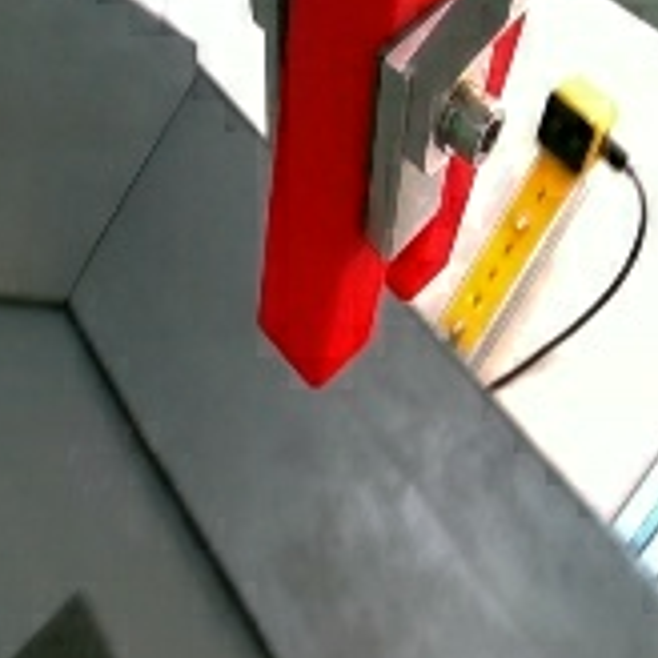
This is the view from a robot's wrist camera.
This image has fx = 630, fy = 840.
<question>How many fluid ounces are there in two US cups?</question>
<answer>Two US cups hold 16 US fluid ounces.</answer>
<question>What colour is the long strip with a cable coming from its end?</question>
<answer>Yellow</answer>
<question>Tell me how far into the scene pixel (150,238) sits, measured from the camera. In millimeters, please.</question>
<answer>~499 millimeters</answer>
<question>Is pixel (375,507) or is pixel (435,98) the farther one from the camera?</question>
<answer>Pixel (375,507)</answer>
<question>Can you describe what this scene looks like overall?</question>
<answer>Pointed gripper fingers reach down from the top of the picture over a dark grey, bin-like area with sloping sides. Beyond its edge is a bright white surface with a long strip and a black cable on it.</answer>
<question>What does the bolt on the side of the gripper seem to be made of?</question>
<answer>Shiny metal</answer>
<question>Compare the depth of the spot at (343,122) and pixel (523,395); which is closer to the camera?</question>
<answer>The spot at (343,122)</answer>
